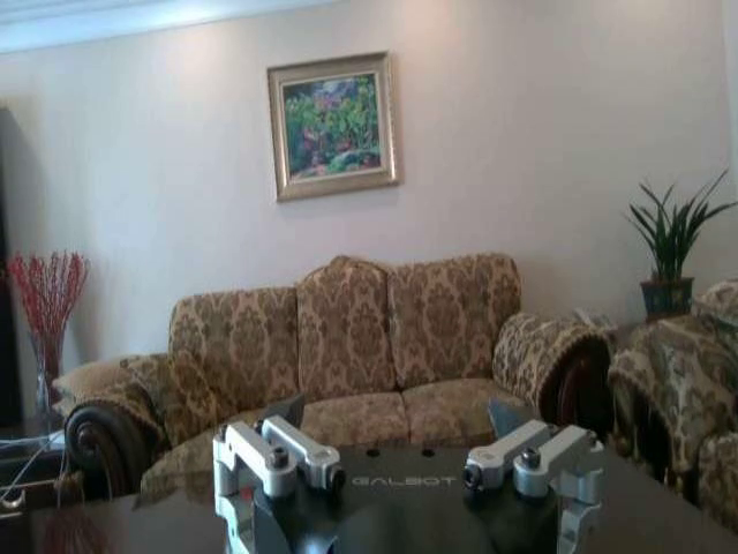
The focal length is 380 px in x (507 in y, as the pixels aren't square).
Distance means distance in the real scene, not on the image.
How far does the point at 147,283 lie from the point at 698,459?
2.82 m

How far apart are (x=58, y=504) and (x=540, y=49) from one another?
10.383ft

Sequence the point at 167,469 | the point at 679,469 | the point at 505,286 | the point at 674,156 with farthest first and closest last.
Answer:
the point at 674,156 → the point at 505,286 → the point at 167,469 → the point at 679,469

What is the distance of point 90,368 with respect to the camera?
6.619 feet

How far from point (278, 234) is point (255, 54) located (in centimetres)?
90.1

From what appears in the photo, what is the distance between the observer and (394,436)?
146.6 centimetres

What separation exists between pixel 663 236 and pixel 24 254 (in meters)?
4.02

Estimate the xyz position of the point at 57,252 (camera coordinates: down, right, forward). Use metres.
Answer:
(-0.161, -2.084, 2.446)

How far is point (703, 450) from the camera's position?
1109 millimetres

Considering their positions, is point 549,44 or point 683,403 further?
point 549,44

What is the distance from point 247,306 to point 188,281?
0.57 m

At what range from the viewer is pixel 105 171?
2447 mm

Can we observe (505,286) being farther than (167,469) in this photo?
Yes

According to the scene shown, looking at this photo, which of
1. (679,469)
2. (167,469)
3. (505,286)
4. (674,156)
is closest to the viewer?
(679,469)

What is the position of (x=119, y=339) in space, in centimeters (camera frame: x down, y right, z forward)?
(27.1, -166.5, 243.8)

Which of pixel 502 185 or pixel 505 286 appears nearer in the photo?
pixel 505 286

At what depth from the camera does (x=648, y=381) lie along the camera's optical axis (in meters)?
1.26

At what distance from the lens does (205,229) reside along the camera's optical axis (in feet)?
8.02

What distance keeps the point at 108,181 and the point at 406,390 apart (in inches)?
85.81

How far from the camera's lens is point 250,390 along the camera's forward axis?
2056 mm

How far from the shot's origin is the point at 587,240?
242.6cm

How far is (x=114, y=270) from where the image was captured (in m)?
2.44

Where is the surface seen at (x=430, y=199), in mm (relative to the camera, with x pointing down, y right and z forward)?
(-418, 375, 2442)
